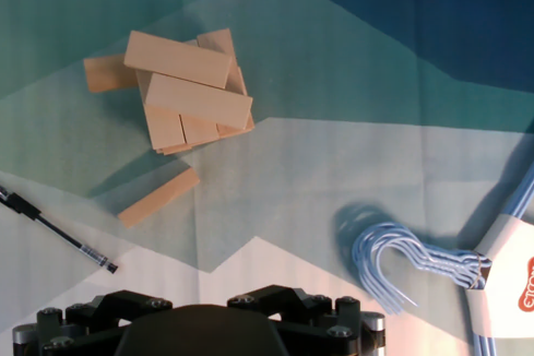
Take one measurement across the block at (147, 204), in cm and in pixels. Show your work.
Real span ≈ 7.5 cm
Edges: (122, 222), (195, 174)
Apparent span = √((195 - 122)² + (222 - 174)²) = 87 px
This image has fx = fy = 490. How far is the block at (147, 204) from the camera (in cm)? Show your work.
Distance = focal length × real span / apparent span = 490 × 7.5 / 87 = 42.2 cm
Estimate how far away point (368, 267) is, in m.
0.424
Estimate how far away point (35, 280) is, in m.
0.446
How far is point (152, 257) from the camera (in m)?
0.447
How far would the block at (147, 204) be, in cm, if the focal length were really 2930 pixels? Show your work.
Distance = focal length × real span / apparent span = 2930 × 7.5 / 87 = 252.6 cm
